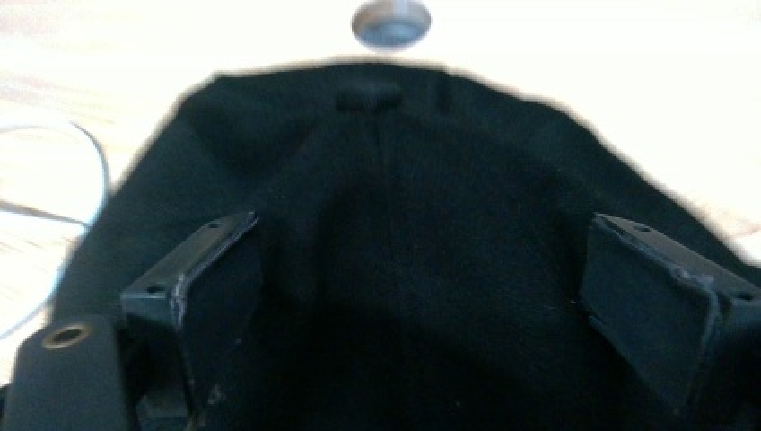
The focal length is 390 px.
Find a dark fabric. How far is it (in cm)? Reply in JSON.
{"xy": [422, 234], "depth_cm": 14.7}
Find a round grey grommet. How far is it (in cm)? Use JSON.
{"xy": [390, 20], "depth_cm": 26.5}
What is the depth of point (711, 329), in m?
0.060
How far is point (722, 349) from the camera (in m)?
0.060
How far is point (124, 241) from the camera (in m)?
0.159
